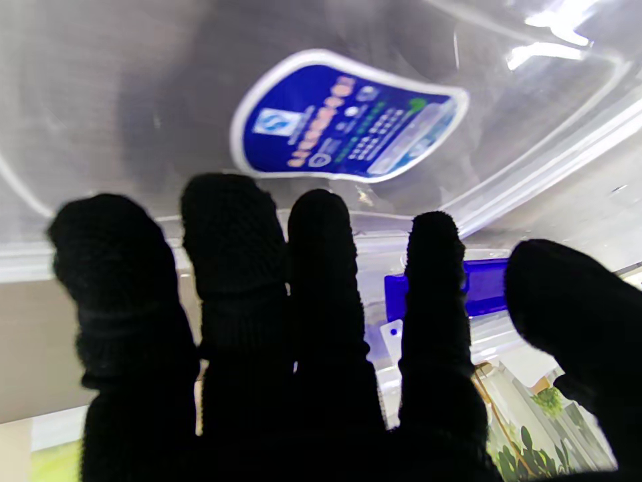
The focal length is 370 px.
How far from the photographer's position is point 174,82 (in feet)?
0.235

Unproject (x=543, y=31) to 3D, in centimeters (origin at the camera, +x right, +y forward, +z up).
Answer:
(5.5, 9.1, 5.2)

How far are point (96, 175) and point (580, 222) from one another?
12.73 inches

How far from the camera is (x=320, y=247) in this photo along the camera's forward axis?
8.8cm

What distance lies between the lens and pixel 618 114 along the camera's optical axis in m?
0.141

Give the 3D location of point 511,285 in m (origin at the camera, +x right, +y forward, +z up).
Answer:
(0.040, 0.079, -0.009)

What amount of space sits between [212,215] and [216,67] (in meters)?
0.031

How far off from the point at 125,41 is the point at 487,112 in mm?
102

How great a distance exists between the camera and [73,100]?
70 mm

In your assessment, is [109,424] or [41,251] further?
[41,251]

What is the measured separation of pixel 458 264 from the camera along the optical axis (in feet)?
0.380

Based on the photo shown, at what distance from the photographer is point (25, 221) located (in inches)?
3.87

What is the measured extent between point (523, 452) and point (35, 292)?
884 millimetres

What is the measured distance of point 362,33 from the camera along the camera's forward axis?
0.076m

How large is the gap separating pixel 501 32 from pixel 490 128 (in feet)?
0.136

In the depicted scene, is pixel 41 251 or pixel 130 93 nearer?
pixel 130 93

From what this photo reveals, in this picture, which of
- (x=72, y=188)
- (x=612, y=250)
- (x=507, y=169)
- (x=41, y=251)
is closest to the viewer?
(x=72, y=188)

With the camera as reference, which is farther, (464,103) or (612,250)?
(612,250)

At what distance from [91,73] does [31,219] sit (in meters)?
0.057

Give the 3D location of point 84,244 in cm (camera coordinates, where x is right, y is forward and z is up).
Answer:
(-4.0, 6.0, 0.0)

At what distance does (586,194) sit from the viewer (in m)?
0.225

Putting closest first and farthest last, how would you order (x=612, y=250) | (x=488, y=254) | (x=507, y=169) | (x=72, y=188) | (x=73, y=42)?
(x=73, y=42) → (x=72, y=188) → (x=507, y=169) → (x=488, y=254) → (x=612, y=250)

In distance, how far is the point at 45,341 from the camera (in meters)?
0.188
